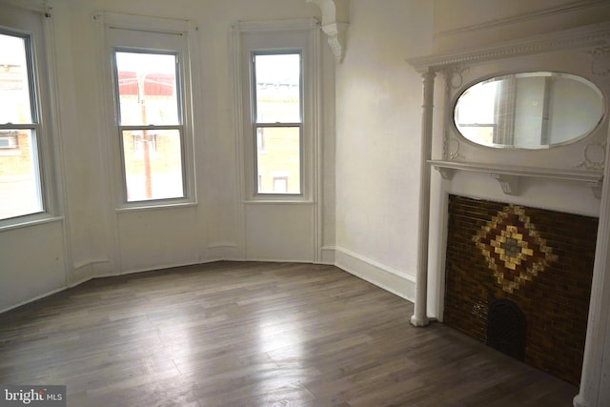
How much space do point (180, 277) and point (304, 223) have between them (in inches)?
55.2

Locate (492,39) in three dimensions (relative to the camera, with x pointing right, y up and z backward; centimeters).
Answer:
(118, 103, -293)

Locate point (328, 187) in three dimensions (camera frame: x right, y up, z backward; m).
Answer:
(0.25, 0.17, -4.93)

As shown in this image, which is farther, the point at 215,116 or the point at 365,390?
the point at 215,116

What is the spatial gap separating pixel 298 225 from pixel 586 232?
301 centimetres

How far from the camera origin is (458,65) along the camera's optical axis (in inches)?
119

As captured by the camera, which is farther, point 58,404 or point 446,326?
point 446,326

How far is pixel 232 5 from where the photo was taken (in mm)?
4754

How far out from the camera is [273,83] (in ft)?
16.1

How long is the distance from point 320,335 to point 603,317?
1745 mm

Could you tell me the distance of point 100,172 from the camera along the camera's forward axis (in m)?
4.50

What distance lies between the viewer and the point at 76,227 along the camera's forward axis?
14.4 ft

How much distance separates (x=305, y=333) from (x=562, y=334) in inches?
64.5

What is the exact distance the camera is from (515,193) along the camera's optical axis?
2.85 metres

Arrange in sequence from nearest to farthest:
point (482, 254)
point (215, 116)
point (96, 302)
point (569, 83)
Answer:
point (569, 83) < point (482, 254) < point (96, 302) < point (215, 116)

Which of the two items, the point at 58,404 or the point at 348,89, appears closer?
the point at 58,404

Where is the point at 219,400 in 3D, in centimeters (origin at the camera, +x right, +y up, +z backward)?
(-47, -108, -254)

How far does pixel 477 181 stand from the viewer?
10.2 ft

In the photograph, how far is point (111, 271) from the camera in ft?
15.4

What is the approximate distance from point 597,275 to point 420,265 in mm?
1280

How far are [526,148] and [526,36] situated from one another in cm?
64

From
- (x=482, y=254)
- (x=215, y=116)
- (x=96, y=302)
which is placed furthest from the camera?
(x=215, y=116)

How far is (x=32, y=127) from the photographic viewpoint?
396cm
